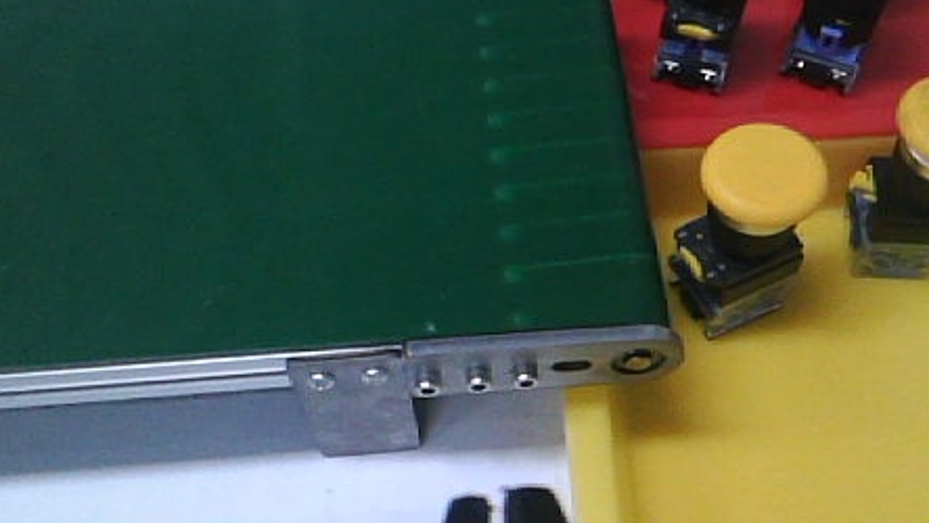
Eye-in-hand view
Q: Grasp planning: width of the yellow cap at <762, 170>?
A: 0.036 meters
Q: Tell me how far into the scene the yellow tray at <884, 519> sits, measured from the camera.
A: 0.334 meters
